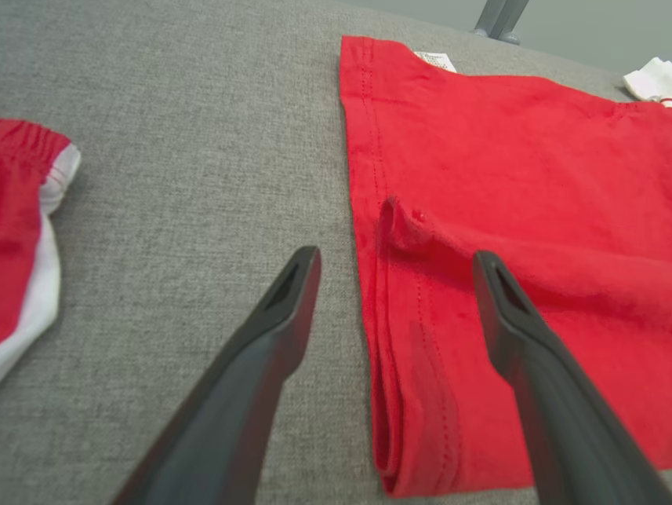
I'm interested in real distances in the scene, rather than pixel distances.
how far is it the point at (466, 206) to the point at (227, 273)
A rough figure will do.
10 cm
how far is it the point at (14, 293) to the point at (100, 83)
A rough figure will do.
10 cm
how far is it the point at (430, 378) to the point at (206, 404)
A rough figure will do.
7 cm
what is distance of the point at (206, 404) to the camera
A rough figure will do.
7 cm
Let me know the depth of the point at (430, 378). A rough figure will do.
11 cm
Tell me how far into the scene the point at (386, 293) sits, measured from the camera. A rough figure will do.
13 cm
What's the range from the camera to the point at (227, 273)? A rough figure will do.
13 cm
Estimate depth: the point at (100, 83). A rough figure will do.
16 cm
